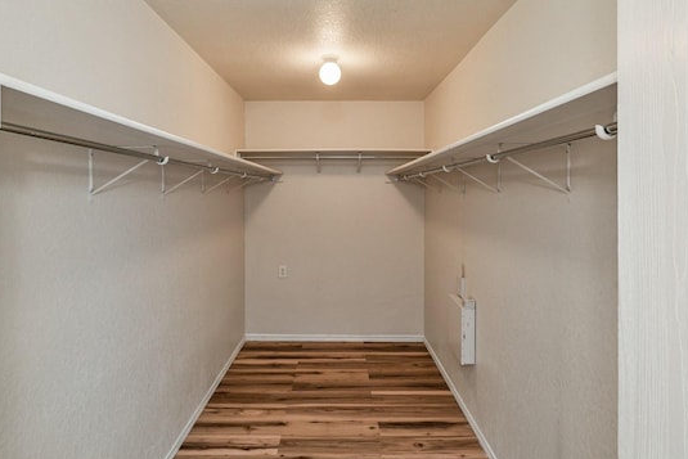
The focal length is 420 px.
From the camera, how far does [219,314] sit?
3.29m

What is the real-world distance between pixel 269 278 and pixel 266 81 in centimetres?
189

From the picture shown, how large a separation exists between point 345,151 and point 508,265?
6.18ft

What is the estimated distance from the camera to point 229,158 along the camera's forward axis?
2.26 metres

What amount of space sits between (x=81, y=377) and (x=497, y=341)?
1.93 metres

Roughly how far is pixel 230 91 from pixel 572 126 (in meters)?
2.94

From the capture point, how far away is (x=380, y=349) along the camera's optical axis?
13.4 ft

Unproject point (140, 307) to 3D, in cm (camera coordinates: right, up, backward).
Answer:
(-93, -36, -191)

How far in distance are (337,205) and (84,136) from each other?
116 inches

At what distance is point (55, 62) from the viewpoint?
4.29 ft

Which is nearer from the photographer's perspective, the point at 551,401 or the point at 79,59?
the point at 79,59

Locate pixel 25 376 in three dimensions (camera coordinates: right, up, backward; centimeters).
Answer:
(-92, -42, -120)

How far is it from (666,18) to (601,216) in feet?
2.69

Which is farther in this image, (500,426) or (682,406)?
(500,426)

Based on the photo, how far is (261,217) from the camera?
417 cm

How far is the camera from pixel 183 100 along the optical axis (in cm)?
250

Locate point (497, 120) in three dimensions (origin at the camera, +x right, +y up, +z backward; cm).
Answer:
(82, 59, -231)

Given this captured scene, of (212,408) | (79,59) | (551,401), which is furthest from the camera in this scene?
(212,408)

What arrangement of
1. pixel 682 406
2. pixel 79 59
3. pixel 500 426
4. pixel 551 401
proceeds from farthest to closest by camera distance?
pixel 500 426 → pixel 551 401 → pixel 79 59 → pixel 682 406

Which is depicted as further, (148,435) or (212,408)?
(212,408)

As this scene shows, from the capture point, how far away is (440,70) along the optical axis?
10.4 ft

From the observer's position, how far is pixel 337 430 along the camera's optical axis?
8.67ft

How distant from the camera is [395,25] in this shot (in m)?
2.29
